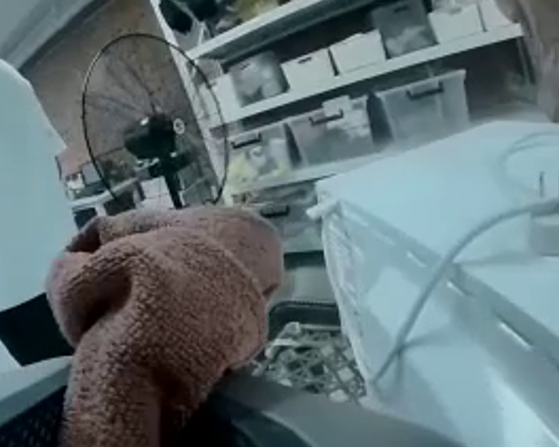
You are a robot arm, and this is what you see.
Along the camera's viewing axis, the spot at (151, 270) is 7.1 centimetres out.
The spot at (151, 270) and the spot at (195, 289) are 1.2 centimetres apart.
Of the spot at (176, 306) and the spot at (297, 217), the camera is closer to the spot at (176, 306).
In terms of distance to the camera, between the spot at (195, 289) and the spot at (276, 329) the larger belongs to the spot at (276, 329).
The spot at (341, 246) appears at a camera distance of 36.0 centimetres.
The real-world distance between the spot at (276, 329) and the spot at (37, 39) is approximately 358.6 centimetres.
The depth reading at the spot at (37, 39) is 228.7 centimetres.
